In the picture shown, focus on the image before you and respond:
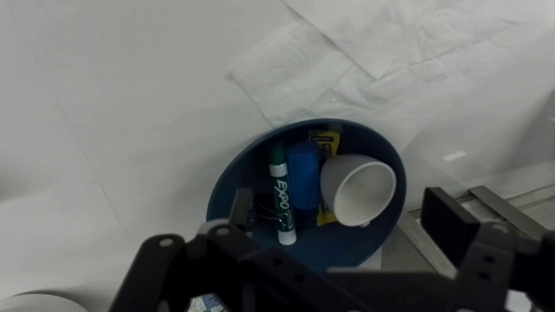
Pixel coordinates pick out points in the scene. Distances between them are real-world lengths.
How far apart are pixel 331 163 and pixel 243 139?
3.32 inches

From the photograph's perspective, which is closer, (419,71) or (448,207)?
(448,207)

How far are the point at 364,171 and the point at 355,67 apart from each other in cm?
9.3

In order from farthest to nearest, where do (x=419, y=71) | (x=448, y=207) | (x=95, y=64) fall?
1. (x=419, y=71)
2. (x=95, y=64)
3. (x=448, y=207)

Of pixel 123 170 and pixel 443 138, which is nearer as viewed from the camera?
pixel 123 170

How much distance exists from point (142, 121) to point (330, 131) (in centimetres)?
16.4

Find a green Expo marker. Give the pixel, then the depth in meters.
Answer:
[283,195], 0.306 meters

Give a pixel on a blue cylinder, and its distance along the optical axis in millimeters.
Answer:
[303, 177], 300 millimeters

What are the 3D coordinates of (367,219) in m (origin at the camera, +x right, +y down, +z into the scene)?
(0.080, 0.057, 0.288)

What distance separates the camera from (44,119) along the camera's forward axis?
0.25 metres

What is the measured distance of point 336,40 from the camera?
269 mm

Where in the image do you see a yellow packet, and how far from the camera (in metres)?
[325, 139], 0.298 metres

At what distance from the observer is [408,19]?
0.28 m

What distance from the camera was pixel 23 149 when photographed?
25.2 cm

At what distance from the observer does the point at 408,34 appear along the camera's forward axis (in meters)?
0.28

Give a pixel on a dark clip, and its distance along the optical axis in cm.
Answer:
(265, 205), 32.6 cm

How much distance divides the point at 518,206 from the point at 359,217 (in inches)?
10.25

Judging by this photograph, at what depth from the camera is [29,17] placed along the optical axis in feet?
0.70

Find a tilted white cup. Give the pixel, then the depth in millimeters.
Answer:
(362, 190), 288 millimeters

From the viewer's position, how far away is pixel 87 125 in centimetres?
25.5

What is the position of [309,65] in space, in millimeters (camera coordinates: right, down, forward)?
(27, -79, 274)

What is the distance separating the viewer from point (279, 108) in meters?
0.29
